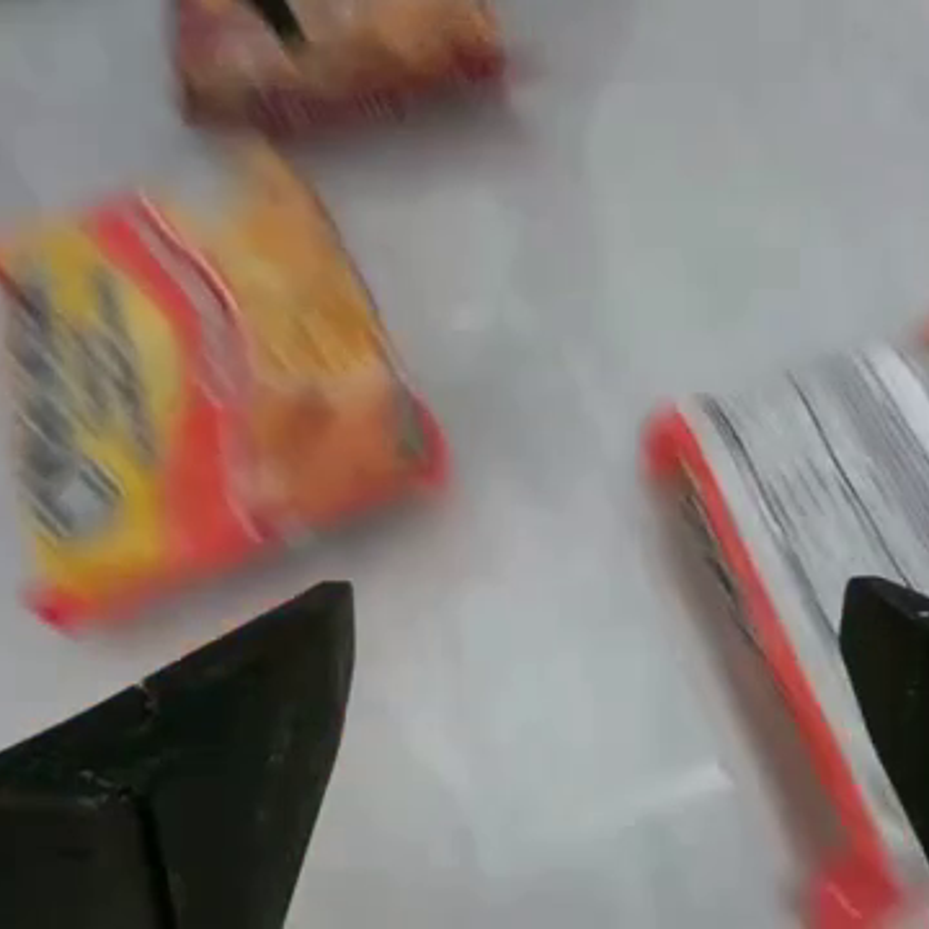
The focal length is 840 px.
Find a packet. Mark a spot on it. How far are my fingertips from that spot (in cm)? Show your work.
Where the fingertips would meet: pixel (595, 611), depth ≈ 10.9 cm
Packet: pixel (220, 424), depth ≈ 22.7 cm
Forward = object depth - fingertip depth = 22.7 - 10.9 = 11.8 cm
Right of the fingertips ≈ -9.0 cm
Down from the fingertips ≈ -3.1 cm
Straight-line distance = sqrt(forward^2 + right^2 + down^2) = sqrt(11.8^2 + (-9.0)^2 + (-3.1)^2) = 15.2 cm
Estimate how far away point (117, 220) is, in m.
0.26
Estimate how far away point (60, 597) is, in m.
0.21
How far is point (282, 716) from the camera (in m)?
0.08
